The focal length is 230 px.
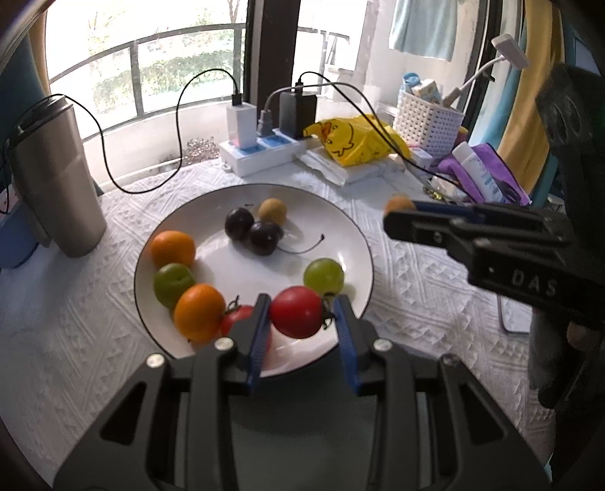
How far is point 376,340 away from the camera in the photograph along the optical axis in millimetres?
80

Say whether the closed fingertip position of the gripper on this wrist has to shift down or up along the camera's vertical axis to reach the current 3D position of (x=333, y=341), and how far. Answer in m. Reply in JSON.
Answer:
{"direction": "down", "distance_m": 0.020}

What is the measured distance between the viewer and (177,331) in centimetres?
12.3

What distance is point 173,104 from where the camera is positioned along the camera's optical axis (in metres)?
1.279

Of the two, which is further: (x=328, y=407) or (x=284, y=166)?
(x=284, y=166)

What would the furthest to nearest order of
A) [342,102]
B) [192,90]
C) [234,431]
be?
[342,102], [192,90], [234,431]

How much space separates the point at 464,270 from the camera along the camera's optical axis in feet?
0.655

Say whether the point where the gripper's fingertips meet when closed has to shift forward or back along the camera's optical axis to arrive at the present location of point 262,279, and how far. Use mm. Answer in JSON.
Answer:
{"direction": "forward", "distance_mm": 43}

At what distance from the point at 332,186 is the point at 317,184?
18 millimetres

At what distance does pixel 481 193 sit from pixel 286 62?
366mm

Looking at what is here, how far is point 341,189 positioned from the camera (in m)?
0.273

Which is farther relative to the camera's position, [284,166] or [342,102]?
[342,102]

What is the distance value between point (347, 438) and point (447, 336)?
0.114 meters

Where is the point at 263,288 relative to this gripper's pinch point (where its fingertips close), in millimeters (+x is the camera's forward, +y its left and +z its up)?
(38, 28, 1)

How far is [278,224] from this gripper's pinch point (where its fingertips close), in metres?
0.077

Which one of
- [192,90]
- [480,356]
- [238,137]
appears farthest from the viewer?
[192,90]

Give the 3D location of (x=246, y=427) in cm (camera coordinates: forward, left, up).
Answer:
(10.3, 3.2, -10.9)

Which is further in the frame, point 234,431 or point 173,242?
point 173,242

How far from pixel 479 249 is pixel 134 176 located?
6.254 feet

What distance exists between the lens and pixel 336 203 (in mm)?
253

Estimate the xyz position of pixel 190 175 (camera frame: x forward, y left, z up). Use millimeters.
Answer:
(280, 150, 94)

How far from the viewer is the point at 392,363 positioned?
0.066 metres

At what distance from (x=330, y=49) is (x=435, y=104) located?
190.6 centimetres

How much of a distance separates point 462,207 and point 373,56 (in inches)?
86.01

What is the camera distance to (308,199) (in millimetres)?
212

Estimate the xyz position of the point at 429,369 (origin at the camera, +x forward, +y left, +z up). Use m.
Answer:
(0.064, -0.046, -0.045)

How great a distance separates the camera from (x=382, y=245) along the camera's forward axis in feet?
0.711
